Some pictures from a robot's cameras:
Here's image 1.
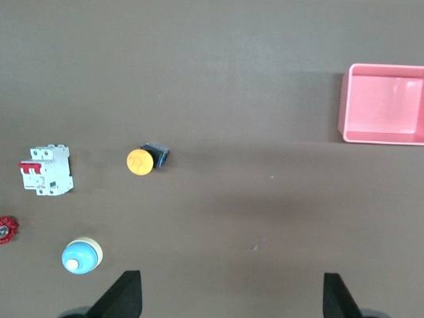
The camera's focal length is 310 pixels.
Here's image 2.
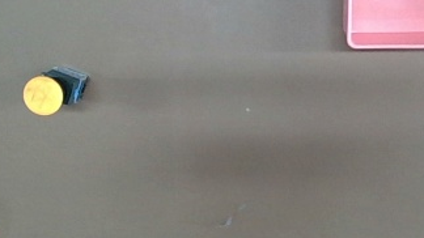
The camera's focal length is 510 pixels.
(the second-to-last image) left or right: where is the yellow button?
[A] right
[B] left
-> [B]
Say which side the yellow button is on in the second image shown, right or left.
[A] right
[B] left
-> [B]
